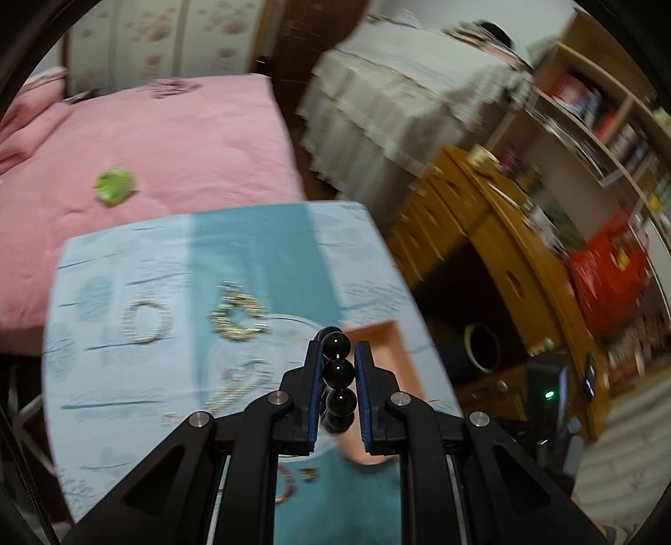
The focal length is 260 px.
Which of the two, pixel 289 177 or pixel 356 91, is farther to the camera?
pixel 356 91

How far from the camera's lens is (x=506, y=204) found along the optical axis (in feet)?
2.391

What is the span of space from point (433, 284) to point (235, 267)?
96.6cm

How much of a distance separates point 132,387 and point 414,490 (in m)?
0.363

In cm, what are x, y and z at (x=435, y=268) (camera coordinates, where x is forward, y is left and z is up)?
(101.7, -42.4, 6.9)

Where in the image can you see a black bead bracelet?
(338, 370)

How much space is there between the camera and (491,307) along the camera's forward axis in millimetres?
1091

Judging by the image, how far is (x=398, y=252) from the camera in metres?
1.238

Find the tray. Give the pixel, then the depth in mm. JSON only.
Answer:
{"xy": [380, 336], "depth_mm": 387}

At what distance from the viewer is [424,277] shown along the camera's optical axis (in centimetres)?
108.6

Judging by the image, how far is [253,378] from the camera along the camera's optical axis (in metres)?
0.312

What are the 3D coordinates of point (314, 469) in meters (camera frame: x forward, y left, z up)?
(0.267, 0.025, -0.235)

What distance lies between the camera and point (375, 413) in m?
0.074

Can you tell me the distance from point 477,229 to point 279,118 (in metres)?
0.955

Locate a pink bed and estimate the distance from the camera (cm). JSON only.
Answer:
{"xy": [168, 138], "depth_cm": 71.6}

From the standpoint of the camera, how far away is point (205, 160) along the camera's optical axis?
27.20 inches

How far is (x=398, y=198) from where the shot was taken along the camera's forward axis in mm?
1199

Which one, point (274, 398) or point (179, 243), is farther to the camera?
point (179, 243)

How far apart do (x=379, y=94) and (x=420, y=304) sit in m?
1.104
